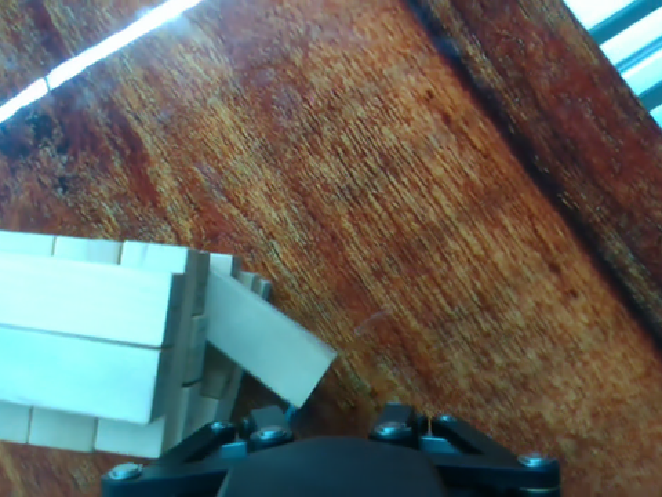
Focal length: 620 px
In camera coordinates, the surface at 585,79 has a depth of 303 millimetres.
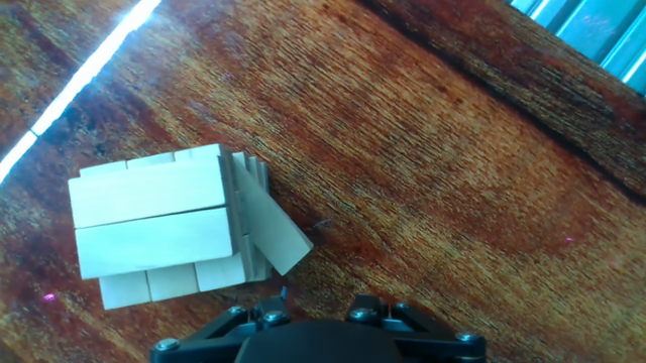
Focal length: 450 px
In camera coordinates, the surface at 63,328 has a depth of 329 millimetres.
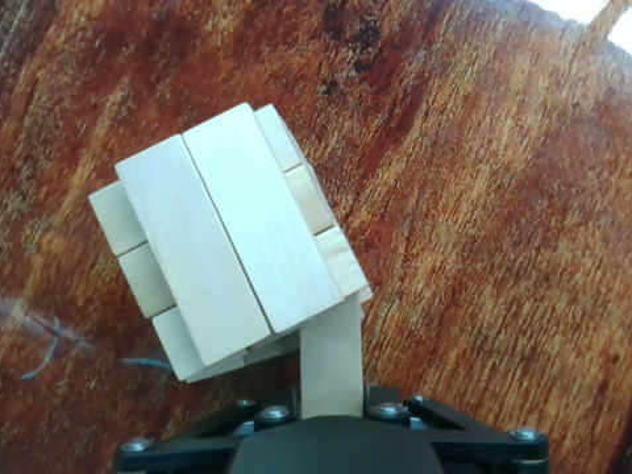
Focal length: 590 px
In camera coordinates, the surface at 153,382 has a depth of 306 millimetres.
